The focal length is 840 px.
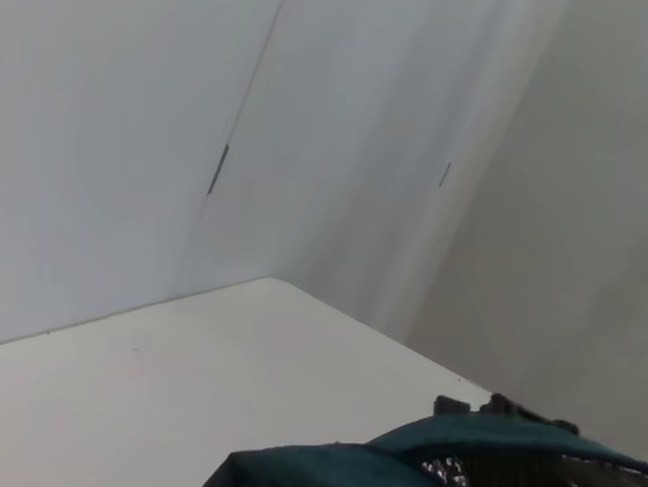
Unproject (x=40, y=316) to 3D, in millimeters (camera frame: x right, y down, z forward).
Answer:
(-193, 50, 563)

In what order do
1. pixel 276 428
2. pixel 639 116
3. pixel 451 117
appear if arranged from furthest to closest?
1. pixel 639 116
2. pixel 451 117
3. pixel 276 428

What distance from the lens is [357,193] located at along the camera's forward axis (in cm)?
105.0

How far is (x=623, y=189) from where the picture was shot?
1663 millimetres

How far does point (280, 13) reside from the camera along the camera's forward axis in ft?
2.167

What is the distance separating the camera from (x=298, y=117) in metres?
0.782

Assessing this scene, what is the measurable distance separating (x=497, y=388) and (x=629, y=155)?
537 millimetres

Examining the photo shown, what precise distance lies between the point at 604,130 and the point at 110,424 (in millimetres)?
1374

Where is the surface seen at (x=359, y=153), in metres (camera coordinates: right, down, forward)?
(0.041, -0.105, 0.984)

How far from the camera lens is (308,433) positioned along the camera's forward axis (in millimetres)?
625

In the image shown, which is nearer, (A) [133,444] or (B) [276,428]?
(A) [133,444]

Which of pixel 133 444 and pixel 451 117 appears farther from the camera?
pixel 451 117

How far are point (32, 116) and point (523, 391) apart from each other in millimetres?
1473

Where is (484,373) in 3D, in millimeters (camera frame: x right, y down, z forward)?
(337, 274, 1796)

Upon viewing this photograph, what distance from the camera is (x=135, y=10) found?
0.500 meters

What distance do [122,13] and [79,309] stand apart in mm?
224

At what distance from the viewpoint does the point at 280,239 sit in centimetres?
89.2

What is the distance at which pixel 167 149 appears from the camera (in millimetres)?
606

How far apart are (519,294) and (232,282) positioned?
3.426ft

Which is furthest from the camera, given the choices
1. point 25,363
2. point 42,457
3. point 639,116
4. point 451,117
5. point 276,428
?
point 639,116

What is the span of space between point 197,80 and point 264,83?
103 mm

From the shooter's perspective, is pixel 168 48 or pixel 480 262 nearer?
pixel 168 48

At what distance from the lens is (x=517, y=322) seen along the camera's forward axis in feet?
5.776
